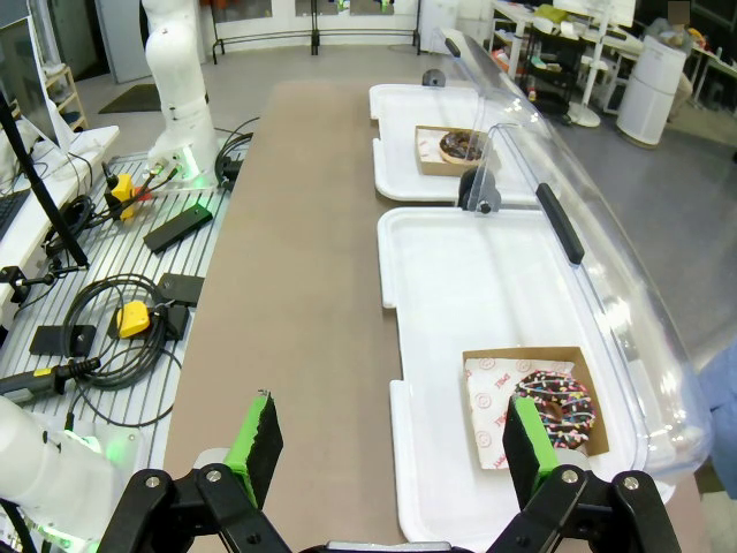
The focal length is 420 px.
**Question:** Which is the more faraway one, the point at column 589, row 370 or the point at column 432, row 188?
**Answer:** the point at column 432, row 188

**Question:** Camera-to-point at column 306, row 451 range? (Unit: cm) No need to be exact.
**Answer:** 39 cm

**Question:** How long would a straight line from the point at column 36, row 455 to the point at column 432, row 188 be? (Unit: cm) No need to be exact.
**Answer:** 66 cm

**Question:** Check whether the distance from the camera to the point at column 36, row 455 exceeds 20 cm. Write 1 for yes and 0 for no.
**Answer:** 1

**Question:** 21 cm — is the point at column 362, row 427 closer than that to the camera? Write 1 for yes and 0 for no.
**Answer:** 0

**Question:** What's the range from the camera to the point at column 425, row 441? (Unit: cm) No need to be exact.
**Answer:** 39 cm

